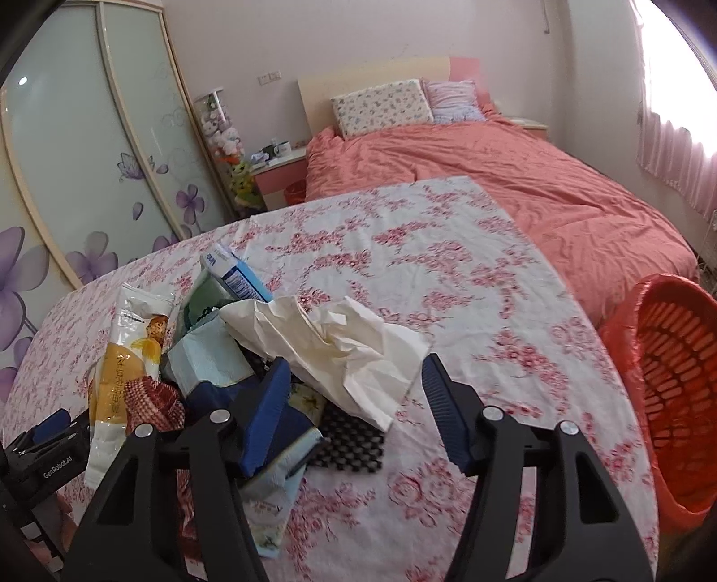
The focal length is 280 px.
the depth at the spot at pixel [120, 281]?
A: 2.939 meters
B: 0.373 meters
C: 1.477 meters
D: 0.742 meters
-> B
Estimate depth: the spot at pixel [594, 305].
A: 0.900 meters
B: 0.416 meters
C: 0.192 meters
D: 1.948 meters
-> B
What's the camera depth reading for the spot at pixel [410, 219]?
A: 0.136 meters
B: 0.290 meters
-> B
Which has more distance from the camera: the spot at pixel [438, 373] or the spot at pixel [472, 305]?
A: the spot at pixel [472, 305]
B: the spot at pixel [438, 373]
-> A
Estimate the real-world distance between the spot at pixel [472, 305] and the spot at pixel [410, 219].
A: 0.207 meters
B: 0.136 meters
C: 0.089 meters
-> B
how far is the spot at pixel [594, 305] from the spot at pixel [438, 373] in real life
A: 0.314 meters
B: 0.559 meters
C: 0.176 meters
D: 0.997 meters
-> B
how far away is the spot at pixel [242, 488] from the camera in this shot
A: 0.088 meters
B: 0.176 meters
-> A
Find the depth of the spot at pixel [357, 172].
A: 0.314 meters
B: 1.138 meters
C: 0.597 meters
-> B
